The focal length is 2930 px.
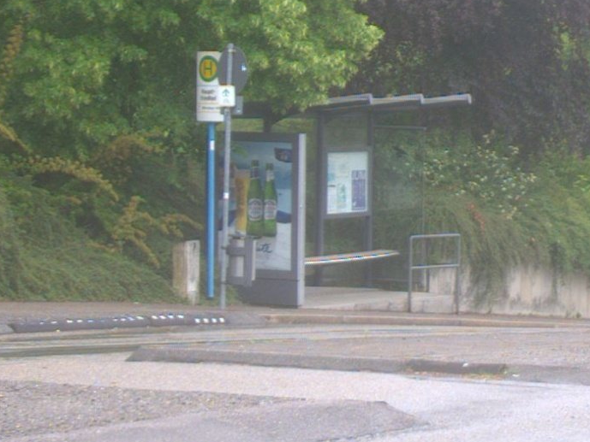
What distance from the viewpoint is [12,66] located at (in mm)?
39005

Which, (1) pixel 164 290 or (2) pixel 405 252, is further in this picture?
(2) pixel 405 252

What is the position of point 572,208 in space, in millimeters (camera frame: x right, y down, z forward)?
(4563, -208, 48253)

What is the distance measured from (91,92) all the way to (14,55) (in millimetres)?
2017

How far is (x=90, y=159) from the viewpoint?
3752cm

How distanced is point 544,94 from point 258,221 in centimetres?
940

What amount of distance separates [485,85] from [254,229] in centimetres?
763

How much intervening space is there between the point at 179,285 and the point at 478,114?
11.2 meters

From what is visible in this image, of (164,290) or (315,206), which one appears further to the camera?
(315,206)

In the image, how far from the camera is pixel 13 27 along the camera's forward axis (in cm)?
3876

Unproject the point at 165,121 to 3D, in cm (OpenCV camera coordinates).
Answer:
(-170, -129, 3851)

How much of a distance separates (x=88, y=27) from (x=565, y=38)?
1198 centimetres

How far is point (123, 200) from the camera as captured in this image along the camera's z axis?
38.4m

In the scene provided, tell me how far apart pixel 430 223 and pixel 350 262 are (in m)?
1.97

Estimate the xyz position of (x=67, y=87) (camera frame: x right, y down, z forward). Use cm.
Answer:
(-288, -168, 3700)

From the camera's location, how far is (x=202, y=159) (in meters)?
39.6

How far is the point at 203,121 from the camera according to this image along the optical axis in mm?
38125

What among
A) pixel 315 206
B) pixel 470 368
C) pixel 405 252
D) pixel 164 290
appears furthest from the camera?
pixel 405 252

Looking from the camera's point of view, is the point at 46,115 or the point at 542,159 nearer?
the point at 46,115

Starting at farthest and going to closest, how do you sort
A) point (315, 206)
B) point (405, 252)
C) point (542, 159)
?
point (542, 159) > point (405, 252) > point (315, 206)

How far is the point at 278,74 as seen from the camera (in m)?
37.6

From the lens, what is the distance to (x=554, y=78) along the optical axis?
157 feet

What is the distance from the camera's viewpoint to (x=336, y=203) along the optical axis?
44.8m
